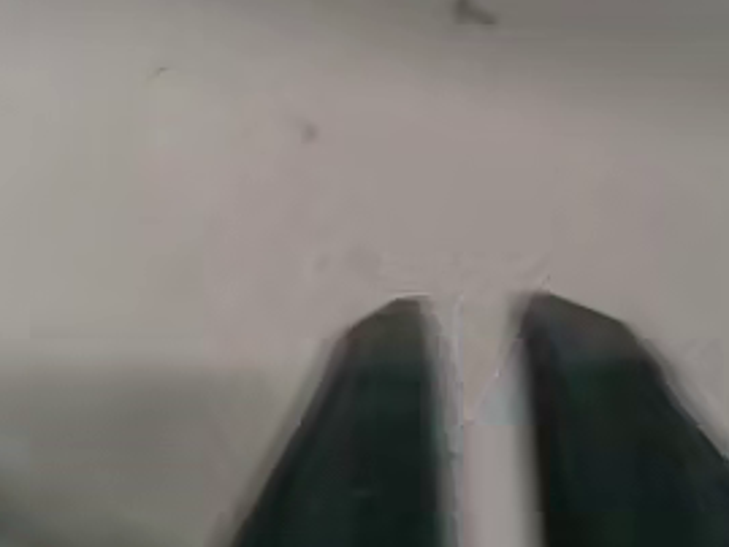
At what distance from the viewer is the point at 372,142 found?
16.5 cm

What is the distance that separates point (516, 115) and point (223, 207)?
4.8 centimetres

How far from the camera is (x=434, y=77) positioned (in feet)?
0.562

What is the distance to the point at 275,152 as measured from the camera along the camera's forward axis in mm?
163

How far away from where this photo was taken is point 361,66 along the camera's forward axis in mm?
171

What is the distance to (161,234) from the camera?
154 millimetres

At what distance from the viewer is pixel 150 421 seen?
0.139m

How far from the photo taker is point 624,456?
72mm

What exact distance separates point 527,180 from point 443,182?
13mm

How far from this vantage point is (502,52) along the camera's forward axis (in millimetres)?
174

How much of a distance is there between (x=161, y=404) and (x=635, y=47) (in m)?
0.097

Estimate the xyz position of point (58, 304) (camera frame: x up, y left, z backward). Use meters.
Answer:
(-0.004, 0.042, -0.147)

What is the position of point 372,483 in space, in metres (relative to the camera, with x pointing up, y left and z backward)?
(-0.014, -0.001, -0.070)

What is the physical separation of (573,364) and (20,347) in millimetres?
88

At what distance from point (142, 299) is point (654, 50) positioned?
0.093 meters

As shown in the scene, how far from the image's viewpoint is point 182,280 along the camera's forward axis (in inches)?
5.93

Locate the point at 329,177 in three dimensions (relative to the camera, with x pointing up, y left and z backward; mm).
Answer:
(14, 5, -161)
